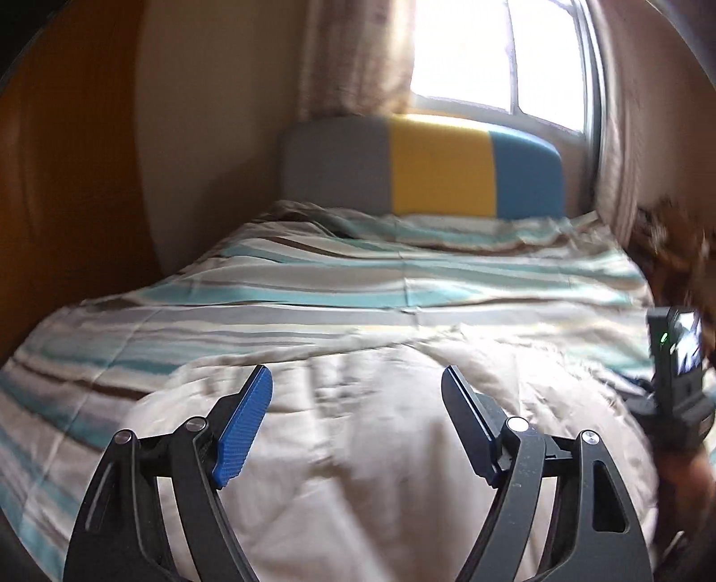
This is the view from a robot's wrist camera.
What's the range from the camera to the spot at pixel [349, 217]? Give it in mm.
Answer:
Roughly 836 mm from the viewpoint.
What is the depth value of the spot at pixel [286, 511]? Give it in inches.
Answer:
Estimated at 5.5 in.
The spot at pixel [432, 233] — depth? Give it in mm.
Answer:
I'd say 837 mm.
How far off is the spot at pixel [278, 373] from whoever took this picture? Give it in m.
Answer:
Maybe 0.256 m.
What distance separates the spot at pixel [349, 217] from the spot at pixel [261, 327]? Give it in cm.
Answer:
Around 56.6 cm.
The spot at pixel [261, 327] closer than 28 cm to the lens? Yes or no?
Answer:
No
